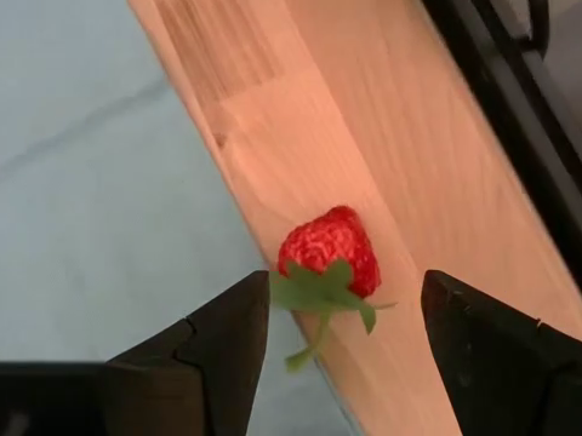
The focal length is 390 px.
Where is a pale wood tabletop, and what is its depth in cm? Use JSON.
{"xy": [395, 158], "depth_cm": 13.9}
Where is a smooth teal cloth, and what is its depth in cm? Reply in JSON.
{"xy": [44, 182], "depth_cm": 13.6}
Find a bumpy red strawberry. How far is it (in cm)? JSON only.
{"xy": [330, 256], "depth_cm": 10.7}
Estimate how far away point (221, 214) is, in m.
0.133
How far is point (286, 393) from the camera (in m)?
0.122
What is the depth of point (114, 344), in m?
0.126
